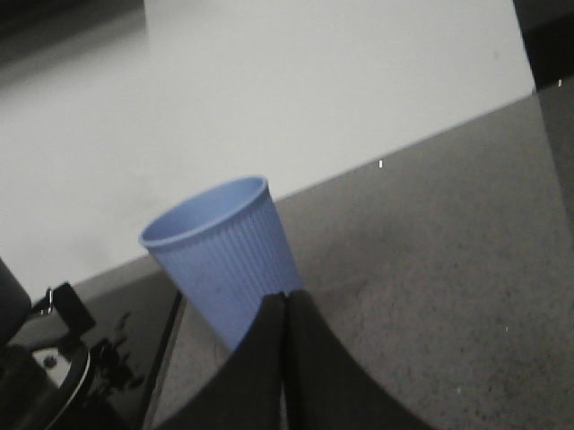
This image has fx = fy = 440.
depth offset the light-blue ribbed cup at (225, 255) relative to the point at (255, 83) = -32cm
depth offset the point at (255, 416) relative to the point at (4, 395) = -25cm
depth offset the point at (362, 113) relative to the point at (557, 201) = 26cm
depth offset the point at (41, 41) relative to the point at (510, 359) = 29cm
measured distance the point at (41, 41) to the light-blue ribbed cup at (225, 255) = 42cm
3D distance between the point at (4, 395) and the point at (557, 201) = 42cm
